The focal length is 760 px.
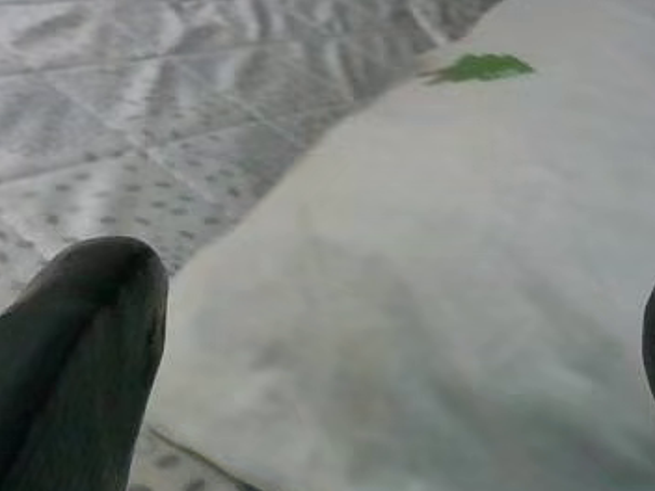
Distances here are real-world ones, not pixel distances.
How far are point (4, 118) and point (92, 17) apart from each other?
171mm

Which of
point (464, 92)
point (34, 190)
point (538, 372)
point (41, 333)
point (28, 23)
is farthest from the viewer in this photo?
point (28, 23)

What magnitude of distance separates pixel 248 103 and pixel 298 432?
30.9 centimetres

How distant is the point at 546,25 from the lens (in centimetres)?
35.7

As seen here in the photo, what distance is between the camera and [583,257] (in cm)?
23.5

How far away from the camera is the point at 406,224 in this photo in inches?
10.28

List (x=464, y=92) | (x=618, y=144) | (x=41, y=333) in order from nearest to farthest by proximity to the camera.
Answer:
(x=41, y=333) < (x=618, y=144) < (x=464, y=92)

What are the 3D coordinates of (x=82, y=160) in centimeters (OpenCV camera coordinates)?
(-13.2, -4.6, 41.4)

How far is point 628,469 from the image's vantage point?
227 mm

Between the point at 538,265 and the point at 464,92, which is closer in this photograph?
the point at 538,265

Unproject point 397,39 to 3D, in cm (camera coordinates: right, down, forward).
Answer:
(6.7, -19.6, 71.6)

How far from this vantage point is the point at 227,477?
0.27 meters

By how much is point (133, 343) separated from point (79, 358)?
0.02 metres

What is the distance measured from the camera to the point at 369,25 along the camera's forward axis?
0.73 meters

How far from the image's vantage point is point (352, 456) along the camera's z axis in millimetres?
261

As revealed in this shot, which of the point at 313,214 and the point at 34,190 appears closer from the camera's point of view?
the point at 313,214

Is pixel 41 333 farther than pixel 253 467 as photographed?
No

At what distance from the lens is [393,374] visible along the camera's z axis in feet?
0.83

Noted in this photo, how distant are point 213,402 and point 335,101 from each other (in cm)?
33.8

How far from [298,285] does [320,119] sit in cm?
28.0

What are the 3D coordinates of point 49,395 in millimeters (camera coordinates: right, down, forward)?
(-24, 13, 66)

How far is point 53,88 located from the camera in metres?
0.47

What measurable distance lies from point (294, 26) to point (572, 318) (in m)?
0.50
